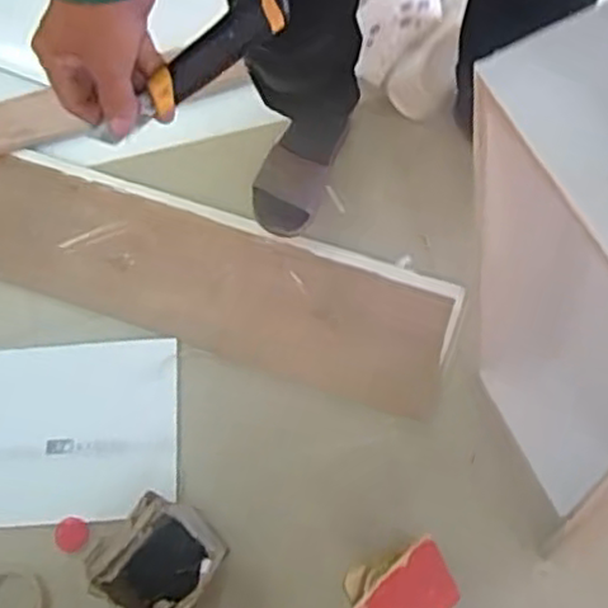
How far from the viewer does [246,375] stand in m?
1.110

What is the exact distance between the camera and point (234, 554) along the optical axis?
3.433 ft

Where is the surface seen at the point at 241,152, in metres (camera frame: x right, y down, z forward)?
(-0.089, -0.226, 1.147)

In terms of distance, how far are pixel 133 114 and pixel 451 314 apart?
2.127 ft

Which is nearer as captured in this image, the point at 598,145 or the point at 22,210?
the point at 598,145

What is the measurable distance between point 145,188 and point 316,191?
270 mm

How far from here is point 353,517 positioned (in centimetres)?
105.3

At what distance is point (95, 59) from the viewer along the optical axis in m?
0.500

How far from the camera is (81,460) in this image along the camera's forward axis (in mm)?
1117

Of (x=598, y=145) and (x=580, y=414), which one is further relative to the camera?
(x=580, y=414)

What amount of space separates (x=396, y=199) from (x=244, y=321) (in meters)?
0.288

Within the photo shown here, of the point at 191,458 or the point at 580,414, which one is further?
the point at 191,458

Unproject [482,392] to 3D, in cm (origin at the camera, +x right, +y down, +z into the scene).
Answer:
(25.7, 12.5, 107.9)

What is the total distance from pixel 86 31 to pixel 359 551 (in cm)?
77.0

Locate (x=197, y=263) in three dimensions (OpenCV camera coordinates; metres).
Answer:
(-0.154, -0.063, 1.167)

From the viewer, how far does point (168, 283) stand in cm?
116.6

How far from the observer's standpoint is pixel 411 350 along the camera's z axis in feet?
3.598

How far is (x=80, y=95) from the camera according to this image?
55.6cm

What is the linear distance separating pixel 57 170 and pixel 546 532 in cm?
89.2

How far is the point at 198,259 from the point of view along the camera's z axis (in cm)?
116.9

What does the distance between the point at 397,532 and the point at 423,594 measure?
27.7 cm

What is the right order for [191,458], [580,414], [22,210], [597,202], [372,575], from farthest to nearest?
[22,210]
[191,458]
[580,414]
[372,575]
[597,202]

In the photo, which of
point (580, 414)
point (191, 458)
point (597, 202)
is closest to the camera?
point (597, 202)
